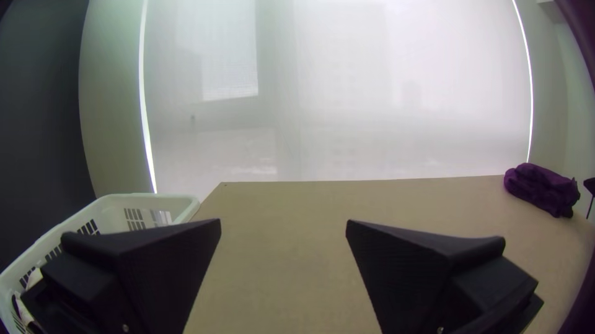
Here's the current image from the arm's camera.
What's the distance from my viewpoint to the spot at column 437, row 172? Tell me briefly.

65.2 centimetres or so.

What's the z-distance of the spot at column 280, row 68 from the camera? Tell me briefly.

58.5 centimetres or so.

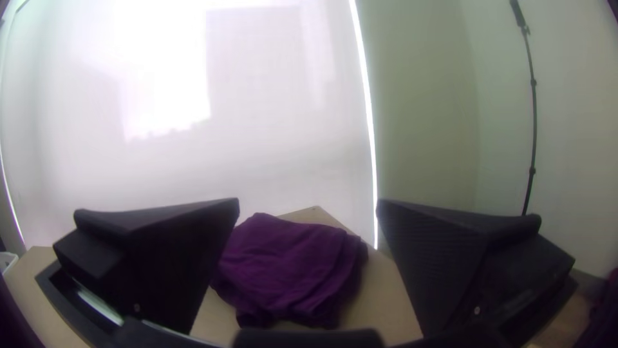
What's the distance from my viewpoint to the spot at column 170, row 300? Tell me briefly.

4.7 centimetres or so.

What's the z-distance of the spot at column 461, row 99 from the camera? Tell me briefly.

106.4 centimetres or so.

